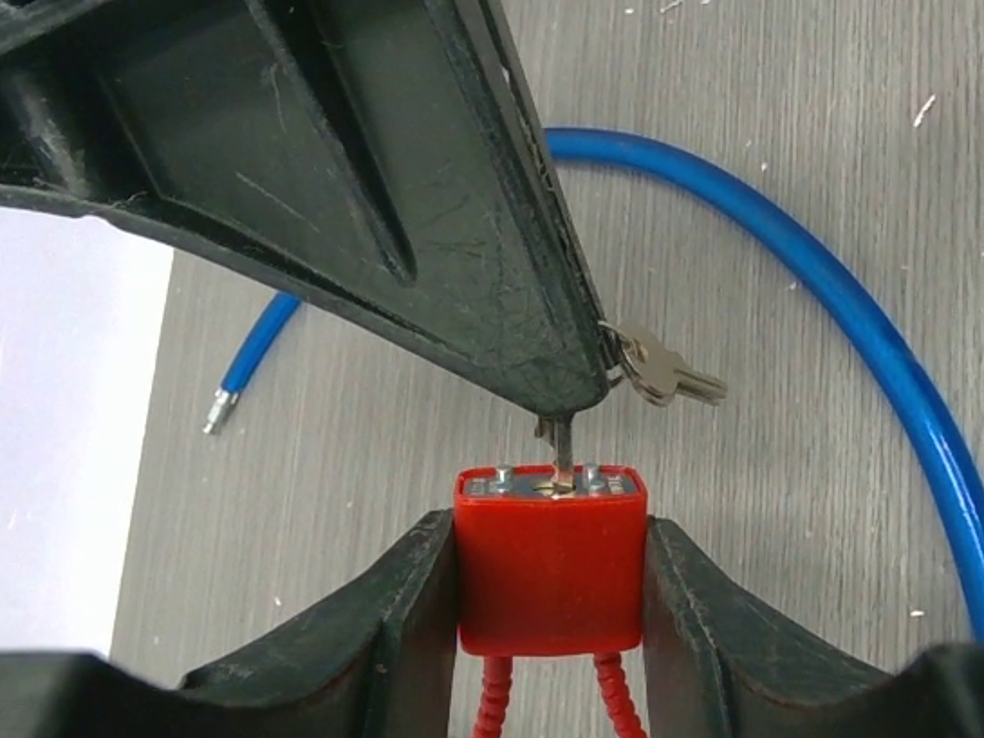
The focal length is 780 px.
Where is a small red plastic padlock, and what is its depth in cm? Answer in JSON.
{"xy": [547, 549], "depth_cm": 13.3}
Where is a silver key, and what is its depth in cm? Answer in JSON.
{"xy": [659, 370], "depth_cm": 13.7}
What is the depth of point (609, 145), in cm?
29.6
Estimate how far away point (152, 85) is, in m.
0.112
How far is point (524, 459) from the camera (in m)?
0.311
